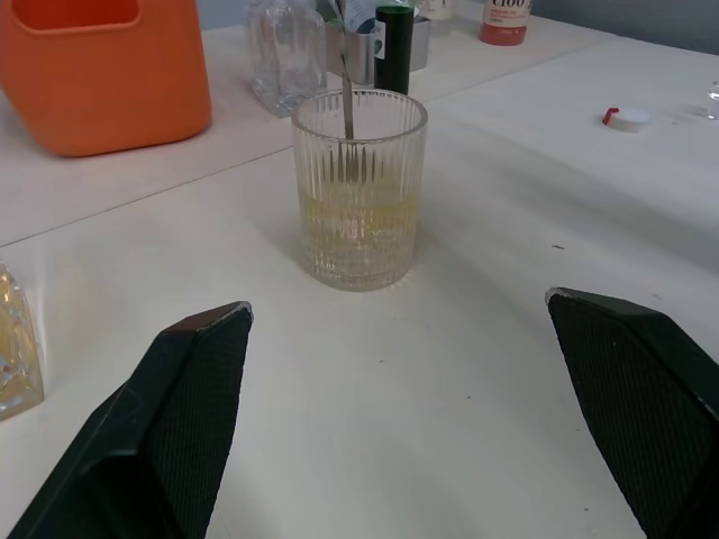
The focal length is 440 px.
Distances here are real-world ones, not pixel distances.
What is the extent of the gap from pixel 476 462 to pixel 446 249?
140 millimetres

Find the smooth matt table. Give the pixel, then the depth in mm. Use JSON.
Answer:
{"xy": [472, 393], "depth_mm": 209}

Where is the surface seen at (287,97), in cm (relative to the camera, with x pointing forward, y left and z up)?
(42.9, 6.7, 16.4)

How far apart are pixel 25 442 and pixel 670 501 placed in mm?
234

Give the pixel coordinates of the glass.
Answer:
[361, 188]

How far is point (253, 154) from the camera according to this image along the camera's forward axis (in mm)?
393

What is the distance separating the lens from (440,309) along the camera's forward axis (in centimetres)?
25.0

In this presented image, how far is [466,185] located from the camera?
0.347 m

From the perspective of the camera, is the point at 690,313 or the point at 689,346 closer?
the point at 689,346

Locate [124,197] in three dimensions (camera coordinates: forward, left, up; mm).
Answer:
(345, 180, 55)

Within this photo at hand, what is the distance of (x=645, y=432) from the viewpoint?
0.069 meters

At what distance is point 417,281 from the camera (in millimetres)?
268

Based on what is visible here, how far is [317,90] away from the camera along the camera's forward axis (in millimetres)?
439

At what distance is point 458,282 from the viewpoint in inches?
10.50

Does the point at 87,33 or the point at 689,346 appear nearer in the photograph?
the point at 689,346

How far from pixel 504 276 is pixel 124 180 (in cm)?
30.4

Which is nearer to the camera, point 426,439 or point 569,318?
point 569,318

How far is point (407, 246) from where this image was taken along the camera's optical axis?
0.262 metres

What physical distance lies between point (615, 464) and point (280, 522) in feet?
0.431
